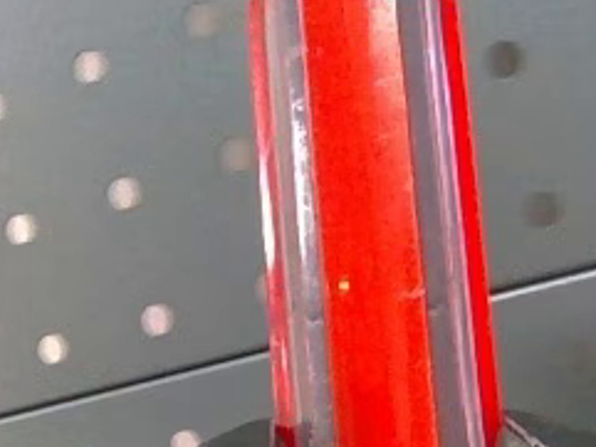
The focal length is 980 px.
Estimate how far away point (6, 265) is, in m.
0.200
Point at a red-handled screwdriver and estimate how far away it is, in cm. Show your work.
Position in the image: (377, 265)
Edge pixels: (278, 419), (497, 402)
Size in pixels = √((497 − 278)² + (419 − 402)²) = 220 px
Physical size ≈ 2.3 cm
Depth = focal length × physical size / size in pixels = 980 × 2.3 / 220 = 10.2 cm
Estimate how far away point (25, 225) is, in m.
0.200
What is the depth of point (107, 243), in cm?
19.2
